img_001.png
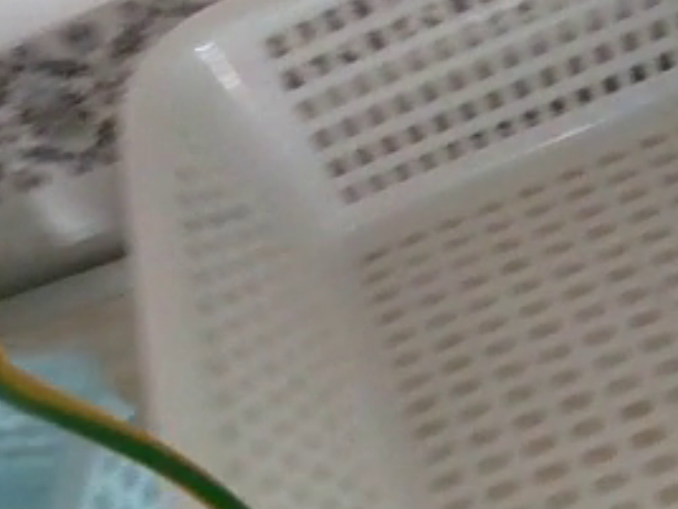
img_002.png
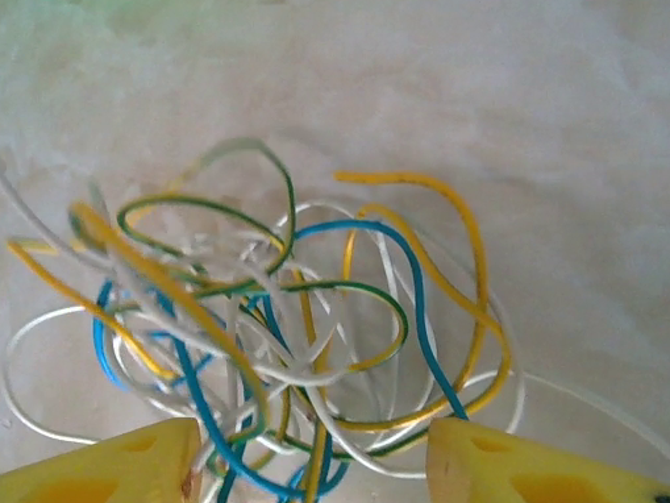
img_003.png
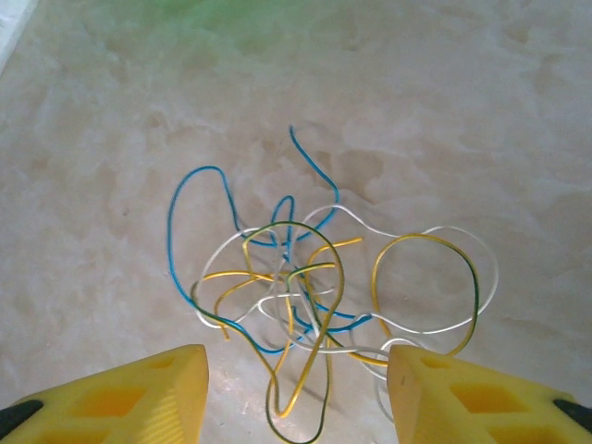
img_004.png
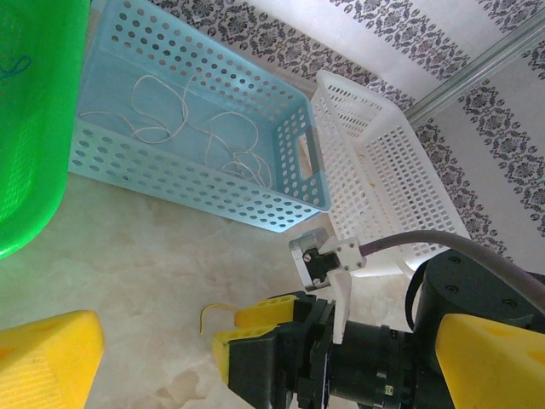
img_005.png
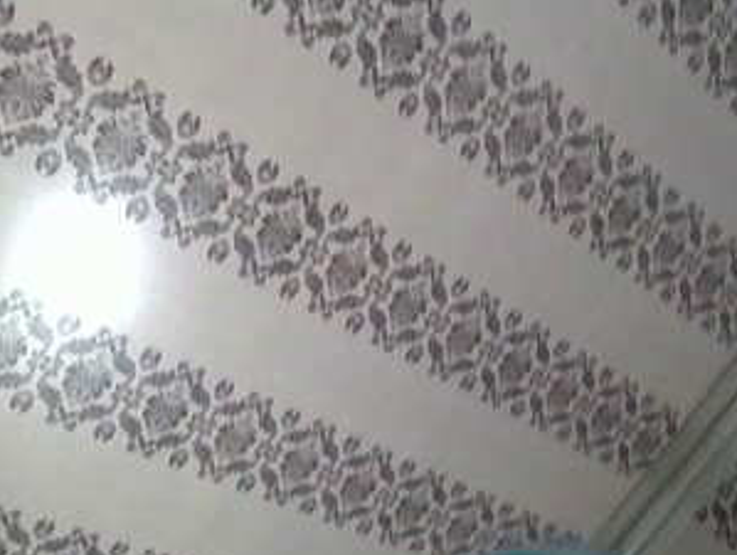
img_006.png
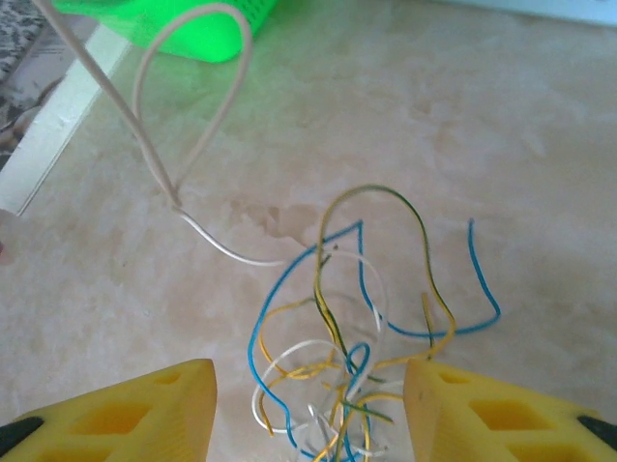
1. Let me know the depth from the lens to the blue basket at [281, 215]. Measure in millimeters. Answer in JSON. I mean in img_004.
{"estimate_mm": 399}
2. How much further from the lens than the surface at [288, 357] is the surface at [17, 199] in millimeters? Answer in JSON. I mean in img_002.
{"estimate_mm": 80}
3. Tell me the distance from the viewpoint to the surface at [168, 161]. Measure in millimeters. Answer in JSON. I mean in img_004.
{"estimate_mm": 301}
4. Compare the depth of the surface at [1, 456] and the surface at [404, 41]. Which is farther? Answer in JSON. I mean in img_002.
{"estimate": "surface at [1, 456]"}
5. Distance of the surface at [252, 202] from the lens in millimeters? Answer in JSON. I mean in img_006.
{"estimate_mm": 271}
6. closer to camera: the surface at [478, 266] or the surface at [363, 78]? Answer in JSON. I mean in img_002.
{"estimate": "surface at [478, 266]"}
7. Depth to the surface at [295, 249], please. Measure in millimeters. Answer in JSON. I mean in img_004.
{"estimate_mm": 244}
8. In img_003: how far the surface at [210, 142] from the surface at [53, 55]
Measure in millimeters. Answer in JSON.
{"estimate_mm": 202}
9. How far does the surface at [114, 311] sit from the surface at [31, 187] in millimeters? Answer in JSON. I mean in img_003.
{"estimate_mm": 140}
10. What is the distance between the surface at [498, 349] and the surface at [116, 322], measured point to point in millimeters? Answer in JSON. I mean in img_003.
{"estimate_mm": 219}
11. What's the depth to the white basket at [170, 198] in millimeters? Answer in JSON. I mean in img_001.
{"estimate_mm": 304}
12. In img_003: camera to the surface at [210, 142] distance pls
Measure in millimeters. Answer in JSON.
{"estimate_mm": 237}
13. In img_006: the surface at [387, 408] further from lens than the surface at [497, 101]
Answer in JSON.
{"estimate": false}
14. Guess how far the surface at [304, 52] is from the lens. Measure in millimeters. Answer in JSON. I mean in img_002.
{"estimate_mm": 156}
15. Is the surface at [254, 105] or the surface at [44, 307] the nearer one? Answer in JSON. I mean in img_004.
{"estimate": "surface at [44, 307]"}
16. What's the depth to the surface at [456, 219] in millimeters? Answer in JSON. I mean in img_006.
{"estimate_mm": 198}
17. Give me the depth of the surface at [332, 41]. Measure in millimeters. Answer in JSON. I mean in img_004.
{"estimate_mm": 582}
